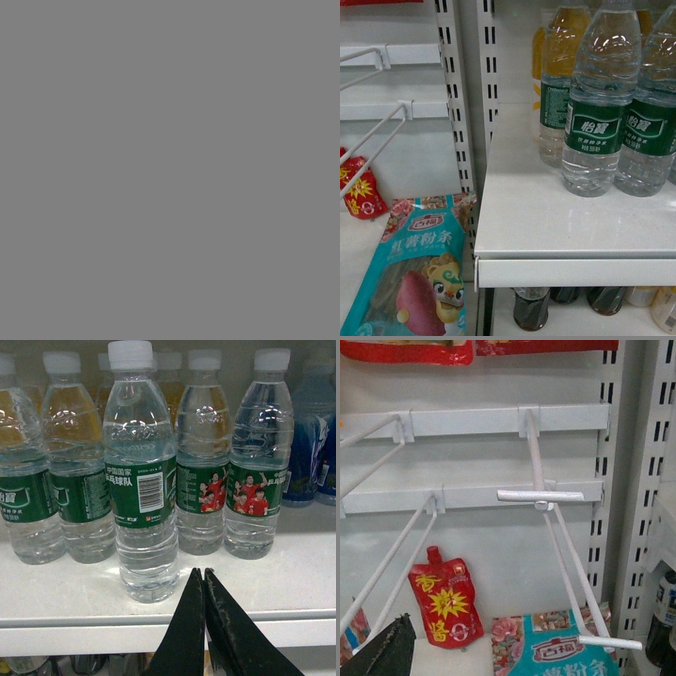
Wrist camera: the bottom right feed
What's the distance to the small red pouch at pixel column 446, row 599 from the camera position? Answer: about 59 centimeters
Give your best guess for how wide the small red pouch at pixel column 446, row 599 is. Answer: about 9 centimeters
